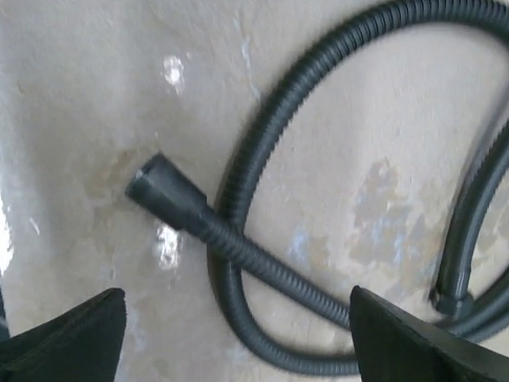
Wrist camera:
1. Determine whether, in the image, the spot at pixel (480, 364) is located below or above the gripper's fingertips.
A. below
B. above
A
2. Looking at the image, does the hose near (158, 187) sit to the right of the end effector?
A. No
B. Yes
A
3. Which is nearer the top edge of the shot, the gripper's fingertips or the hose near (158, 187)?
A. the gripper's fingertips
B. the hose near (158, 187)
B
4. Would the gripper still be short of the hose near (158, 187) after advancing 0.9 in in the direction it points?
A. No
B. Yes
B
